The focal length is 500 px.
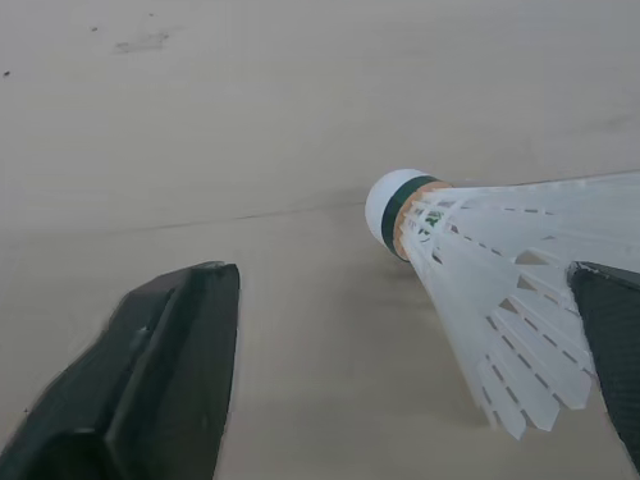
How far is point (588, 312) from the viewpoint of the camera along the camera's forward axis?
0.297 ft

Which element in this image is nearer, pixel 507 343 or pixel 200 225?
pixel 507 343

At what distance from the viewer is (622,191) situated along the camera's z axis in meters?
0.13

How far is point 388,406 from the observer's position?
11.9 centimetres

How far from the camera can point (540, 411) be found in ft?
0.35

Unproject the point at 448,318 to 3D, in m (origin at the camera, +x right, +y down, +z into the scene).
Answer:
(0.031, 0.019, 0.120)

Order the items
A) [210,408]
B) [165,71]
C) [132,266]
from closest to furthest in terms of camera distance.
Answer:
1. [210,408]
2. [132,266]
3. [165,71]

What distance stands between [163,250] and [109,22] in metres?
0.20

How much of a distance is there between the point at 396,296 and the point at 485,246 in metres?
0.03

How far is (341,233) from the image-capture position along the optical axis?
0.16 m

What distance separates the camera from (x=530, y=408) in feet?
0.36

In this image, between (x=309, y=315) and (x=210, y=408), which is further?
(x=309, y=315)

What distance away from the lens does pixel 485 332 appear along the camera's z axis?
0.12 metres

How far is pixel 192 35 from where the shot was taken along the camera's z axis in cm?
27.7

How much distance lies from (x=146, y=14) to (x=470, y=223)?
0.852ft

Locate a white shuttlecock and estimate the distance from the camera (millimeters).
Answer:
(513,266), 121 millimeters

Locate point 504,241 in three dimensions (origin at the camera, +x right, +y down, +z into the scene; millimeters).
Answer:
(46, 0, 122)
